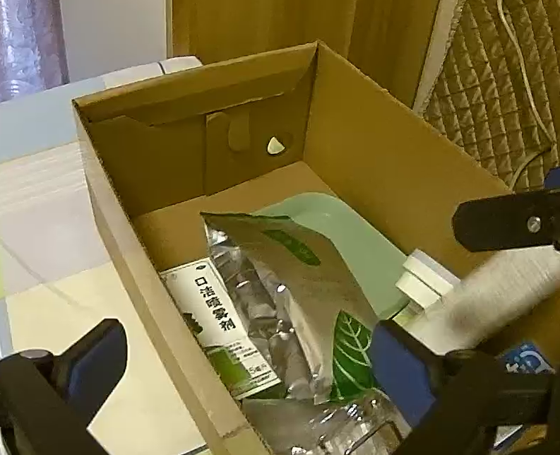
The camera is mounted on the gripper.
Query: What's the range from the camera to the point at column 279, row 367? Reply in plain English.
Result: 0.308 m or so.
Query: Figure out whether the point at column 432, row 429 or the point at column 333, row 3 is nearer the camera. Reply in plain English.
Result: The point at column 432, row 429 is closest.
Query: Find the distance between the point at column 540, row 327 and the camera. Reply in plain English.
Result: I'd say 0.317 m.
